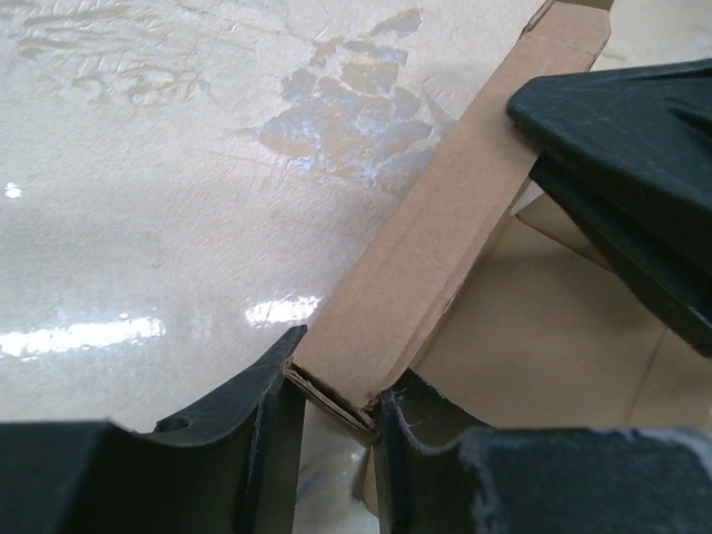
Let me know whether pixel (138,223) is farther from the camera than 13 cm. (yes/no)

yes

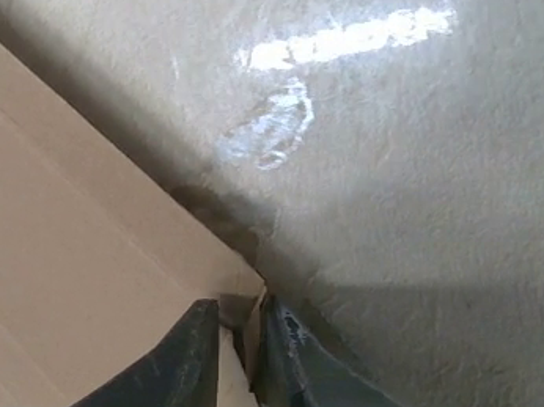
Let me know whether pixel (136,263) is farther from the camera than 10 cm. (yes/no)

yes

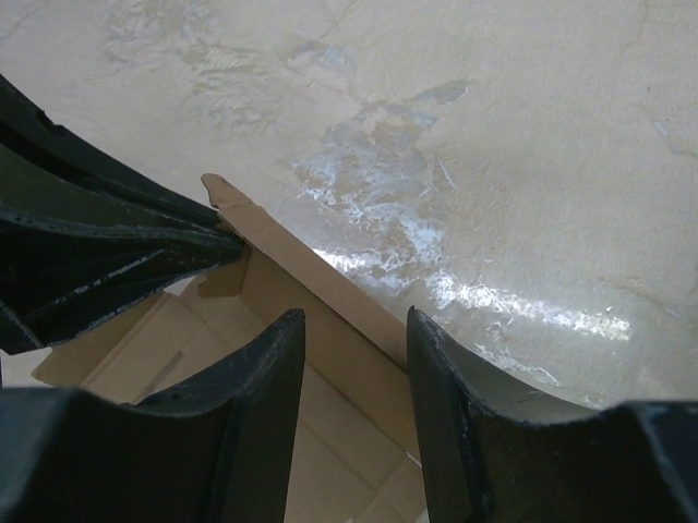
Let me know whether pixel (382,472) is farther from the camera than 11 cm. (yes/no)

yes

